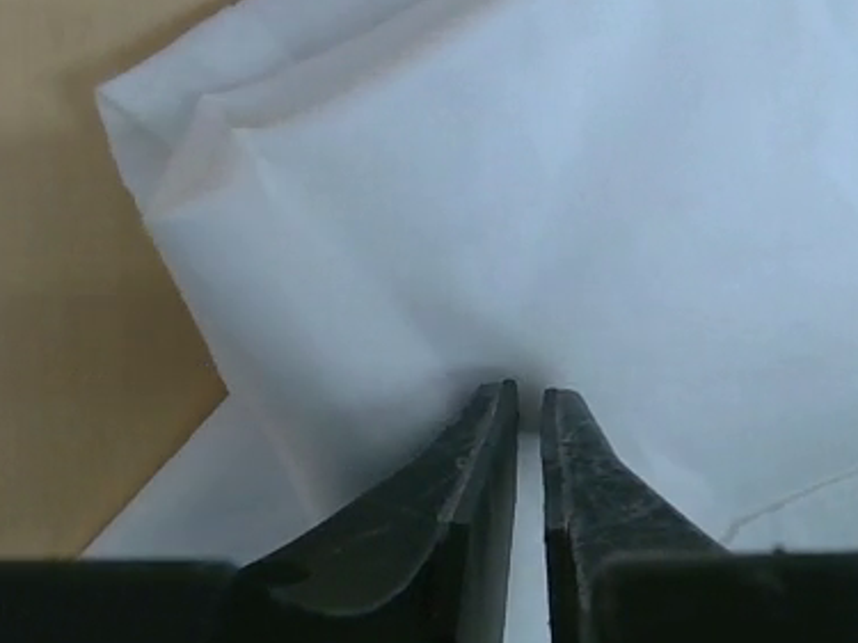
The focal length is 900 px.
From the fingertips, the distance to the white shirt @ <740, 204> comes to 5.2 centimeters.
